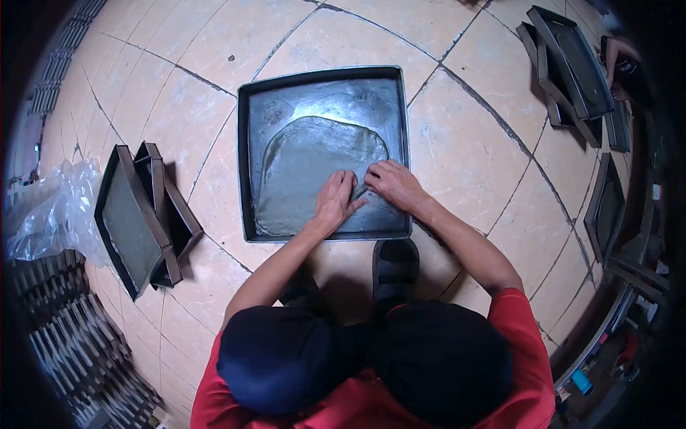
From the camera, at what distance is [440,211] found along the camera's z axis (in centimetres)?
40.5

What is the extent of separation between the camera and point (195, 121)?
1.677ft

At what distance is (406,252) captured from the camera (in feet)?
1.705

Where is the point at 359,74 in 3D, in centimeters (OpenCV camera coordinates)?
(4.1, -35.2, 46.6)

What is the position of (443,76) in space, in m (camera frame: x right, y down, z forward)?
(0.273, -0.379, 0.462)

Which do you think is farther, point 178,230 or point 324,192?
point 178,230

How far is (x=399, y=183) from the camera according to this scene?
16.71 inches

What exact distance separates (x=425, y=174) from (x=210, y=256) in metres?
0.684

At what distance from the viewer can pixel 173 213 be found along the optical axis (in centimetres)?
50.9

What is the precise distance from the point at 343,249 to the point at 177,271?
0.543 metres

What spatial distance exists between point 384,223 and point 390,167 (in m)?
0.159

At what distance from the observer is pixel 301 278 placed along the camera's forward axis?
59.0 cm

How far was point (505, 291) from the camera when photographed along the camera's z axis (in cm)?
26.6

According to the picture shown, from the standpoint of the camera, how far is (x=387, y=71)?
1.512 ft

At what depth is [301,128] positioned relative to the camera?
0.502 metres

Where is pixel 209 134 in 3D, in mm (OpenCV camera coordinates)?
(-389, -236, 521)

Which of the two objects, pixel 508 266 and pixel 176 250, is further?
pixel 176 250

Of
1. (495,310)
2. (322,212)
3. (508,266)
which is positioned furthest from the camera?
(322,212)

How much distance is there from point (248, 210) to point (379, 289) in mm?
397

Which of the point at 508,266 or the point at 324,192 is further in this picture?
the point at 324,192

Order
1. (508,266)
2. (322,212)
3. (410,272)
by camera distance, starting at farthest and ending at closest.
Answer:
(410,272) > (322,212) > (508,266)

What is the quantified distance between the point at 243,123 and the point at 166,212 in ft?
1.175

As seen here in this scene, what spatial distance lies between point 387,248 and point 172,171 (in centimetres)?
71.0
